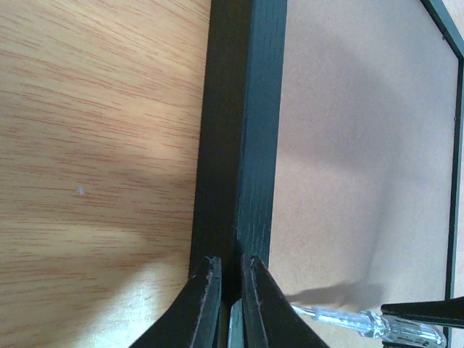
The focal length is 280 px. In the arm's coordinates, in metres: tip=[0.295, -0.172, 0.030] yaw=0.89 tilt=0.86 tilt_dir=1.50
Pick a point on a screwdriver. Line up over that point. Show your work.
Screwdriver: pixel (392, 329)
Going straight down, the gripper lands at: (231, 272)
Offset right in the picture ≈ 0.094 m
Offset up in the picture ≈ -0.046 m
Picture right, in the arm's axes = (cos(yaw), sin(yaw)) = (cos(0.89), sin(0.89)) = (0.629, 0.777)
Picture up, in the arm's axes = (-sin(yaw), cos(yaw)) = (-0.777, 0.629)
Move = offset right × picture right + offset up × picture up = 0.094 × (0.629, 0.777) + (-0.046) × (-0.777, 0.629) = (0.095, 0.044) m
Goal = tip + move = (0.295, -0.172) + (0.095, 0.044) = (0.390, -0.128) m
Distance to move = √(0.095² + 0.044²) = 0.105 m
Lined up before the move (within 0.02 m)? 0.105 ≥ 0.02, so no
